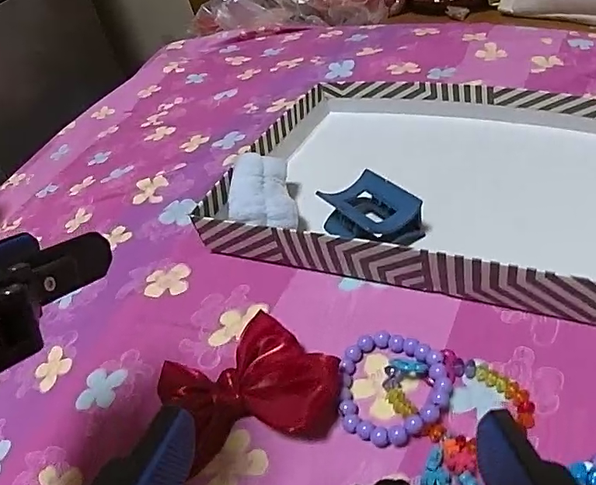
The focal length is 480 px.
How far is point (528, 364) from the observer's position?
0.228 m

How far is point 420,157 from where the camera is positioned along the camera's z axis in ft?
1.299

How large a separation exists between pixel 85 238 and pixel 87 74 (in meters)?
1.435

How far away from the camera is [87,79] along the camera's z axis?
1361mm

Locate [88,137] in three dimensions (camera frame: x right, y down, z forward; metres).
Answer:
(-0.340, -0.176, 0.710)

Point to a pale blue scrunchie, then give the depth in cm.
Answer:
[263,200], 34.3 cm

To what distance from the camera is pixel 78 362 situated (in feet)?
1.067

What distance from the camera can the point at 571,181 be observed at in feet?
1.067

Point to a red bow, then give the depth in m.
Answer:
(267, 388), 0.242 m

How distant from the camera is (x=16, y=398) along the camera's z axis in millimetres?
314

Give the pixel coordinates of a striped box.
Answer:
(430, 277)

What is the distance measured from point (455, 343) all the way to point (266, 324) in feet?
0.359

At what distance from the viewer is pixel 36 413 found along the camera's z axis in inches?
11.66

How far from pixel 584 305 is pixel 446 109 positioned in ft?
0.867

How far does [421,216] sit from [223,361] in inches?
6.33

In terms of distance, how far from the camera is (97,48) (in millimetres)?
1368

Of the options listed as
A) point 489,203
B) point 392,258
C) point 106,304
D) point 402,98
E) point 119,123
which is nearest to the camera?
point 392,258

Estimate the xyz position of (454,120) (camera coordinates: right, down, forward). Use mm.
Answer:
(148, -120, 428)

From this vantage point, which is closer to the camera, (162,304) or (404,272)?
(404,272)

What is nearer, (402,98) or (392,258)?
(392,258)

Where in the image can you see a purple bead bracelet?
[395,399]
